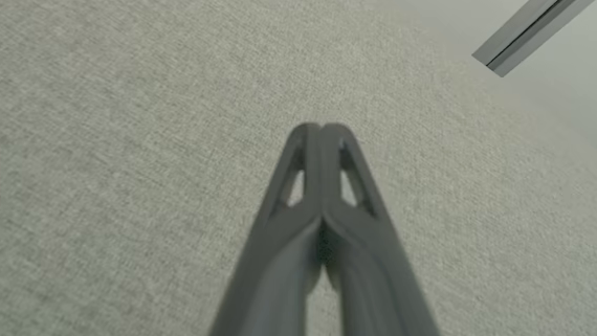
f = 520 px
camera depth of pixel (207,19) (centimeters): 25.4
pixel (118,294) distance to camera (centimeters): 16.3
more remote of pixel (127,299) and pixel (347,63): pixel (347,63)
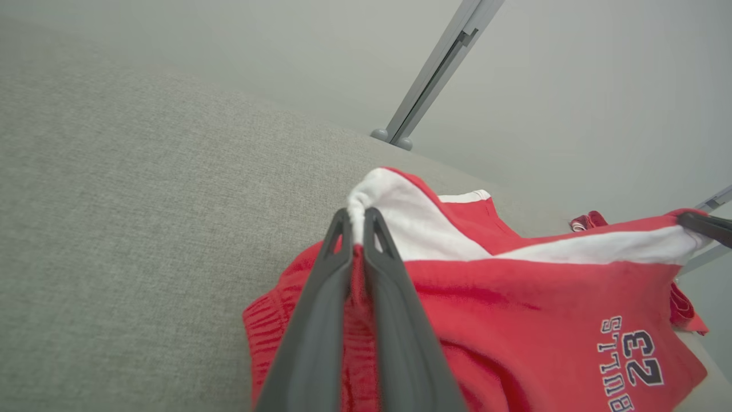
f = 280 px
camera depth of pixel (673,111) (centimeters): 65.3
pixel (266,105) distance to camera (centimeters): 30.9
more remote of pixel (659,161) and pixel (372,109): pixel (659,161)
